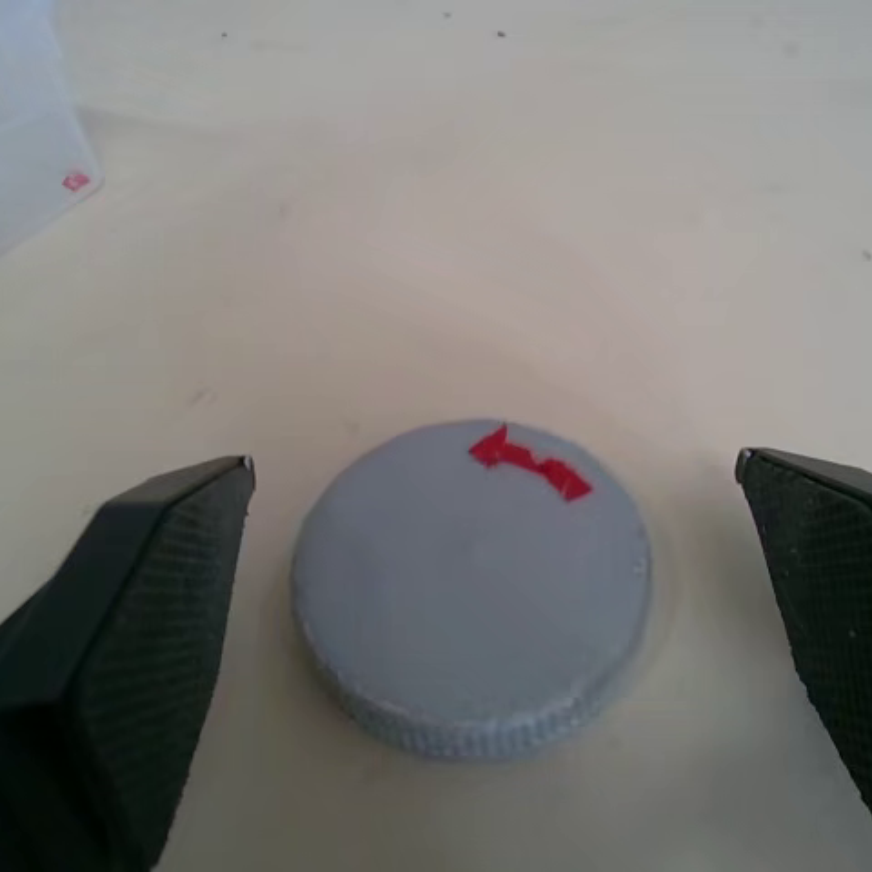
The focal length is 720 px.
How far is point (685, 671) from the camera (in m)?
0.09
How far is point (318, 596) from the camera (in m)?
0.09
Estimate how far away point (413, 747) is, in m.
0.08
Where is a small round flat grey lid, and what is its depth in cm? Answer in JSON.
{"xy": [473, 580], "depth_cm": 8.9}
